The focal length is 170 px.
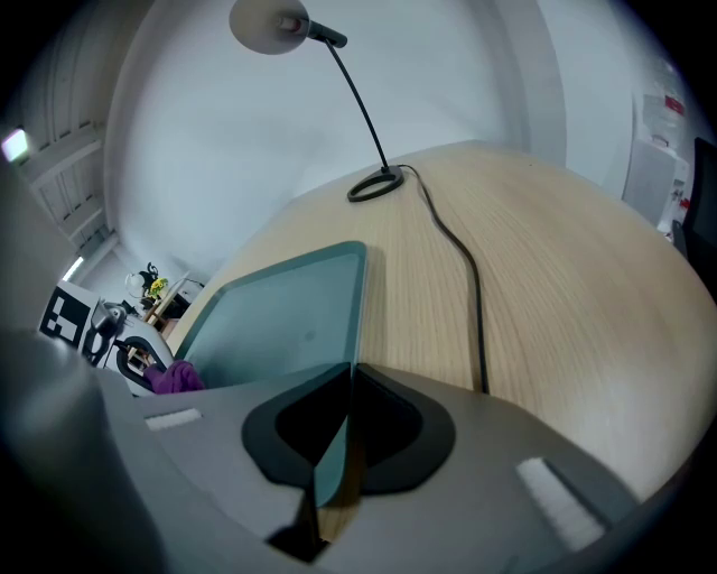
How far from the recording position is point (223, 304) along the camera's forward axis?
0.829 ft

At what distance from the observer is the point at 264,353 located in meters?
0.149

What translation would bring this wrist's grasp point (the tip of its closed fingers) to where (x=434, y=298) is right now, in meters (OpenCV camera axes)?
(0.063, -0.042, 0.013)

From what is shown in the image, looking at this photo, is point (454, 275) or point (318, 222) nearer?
point (454, 275)

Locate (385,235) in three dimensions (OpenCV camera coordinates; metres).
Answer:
(0.034, -0.061, 0.208)

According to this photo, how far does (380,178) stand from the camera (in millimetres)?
386

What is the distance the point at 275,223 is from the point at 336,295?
55.4 centimetres

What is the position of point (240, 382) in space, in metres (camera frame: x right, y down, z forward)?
(-0.121, 0.101, 0.137)

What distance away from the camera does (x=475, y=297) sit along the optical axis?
10.4 cm

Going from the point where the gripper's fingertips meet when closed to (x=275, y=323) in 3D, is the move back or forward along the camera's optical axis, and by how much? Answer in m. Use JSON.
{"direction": "forward", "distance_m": 0.063}

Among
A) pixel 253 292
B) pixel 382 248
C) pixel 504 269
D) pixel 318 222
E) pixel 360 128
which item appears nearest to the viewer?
pixel 504 269

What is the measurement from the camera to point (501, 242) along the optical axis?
4.88 inches

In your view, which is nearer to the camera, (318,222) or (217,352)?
(217,352)

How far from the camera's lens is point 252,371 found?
0.463 feet

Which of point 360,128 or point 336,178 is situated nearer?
point 360,128

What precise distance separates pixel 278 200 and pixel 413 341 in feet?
3.385

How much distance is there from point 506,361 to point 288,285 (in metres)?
0.226

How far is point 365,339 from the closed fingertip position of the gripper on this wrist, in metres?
0.024

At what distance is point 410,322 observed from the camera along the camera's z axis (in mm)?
115

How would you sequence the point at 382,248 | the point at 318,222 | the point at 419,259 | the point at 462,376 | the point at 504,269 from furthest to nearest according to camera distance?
the point at 318,222
the point at 382,248
the point at 419,259
the point at 504,269
the point at 462,376

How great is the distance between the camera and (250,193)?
0.835 meters

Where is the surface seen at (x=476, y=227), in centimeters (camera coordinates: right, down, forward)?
(12.3, -6.0, 15.1)

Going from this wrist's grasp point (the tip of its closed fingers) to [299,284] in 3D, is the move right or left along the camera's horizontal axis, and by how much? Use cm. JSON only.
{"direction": "left", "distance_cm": 6.6}

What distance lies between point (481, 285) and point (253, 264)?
40.0cm

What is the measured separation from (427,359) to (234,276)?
421 mm

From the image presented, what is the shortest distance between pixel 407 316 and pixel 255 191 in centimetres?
110.6

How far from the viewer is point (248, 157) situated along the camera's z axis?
2.268 feet
